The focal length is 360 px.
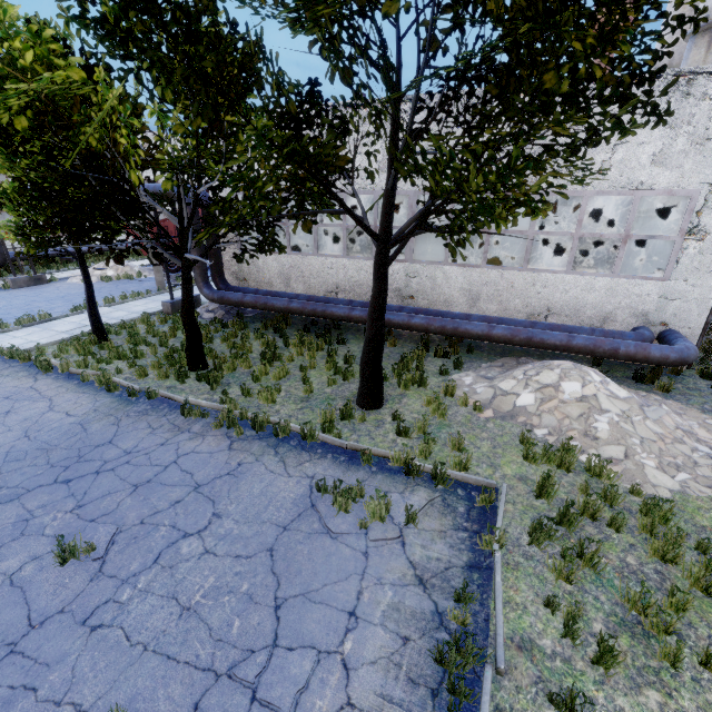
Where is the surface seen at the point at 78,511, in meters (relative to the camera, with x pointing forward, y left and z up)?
(5.91, 4.61, -2.57)

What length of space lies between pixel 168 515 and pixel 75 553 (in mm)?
1219

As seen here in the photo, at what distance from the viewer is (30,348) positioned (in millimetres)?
12062

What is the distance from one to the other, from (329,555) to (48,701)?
324 cm

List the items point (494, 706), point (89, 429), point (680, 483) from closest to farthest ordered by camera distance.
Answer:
1. point (494, 706)
2. point (680, 483)
3. point (89, 429)

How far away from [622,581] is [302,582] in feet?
14.5

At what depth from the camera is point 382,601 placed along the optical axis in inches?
182

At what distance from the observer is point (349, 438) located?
781cm

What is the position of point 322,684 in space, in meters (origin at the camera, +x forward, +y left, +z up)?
(3.81, 0.36, -3.52)

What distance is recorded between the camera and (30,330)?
1398cm

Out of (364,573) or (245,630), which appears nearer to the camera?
(245,630)

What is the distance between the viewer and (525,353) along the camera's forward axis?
12461 mm

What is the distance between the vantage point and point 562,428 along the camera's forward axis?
7.93 meters

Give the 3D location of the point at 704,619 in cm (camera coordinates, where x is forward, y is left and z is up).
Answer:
(447, -438, -330)

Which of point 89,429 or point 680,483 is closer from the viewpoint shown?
point 680,483

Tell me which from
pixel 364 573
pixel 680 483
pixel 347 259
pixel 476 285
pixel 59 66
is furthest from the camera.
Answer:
pixel 347 259

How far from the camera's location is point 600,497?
224 inches

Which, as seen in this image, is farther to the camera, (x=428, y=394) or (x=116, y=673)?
(x=428, y=394)

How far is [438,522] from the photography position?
19.0 ft

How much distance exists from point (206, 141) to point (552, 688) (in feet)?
32.9

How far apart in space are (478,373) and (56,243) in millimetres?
13112

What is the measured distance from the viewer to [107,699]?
145 inches

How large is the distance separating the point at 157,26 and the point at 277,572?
814cm
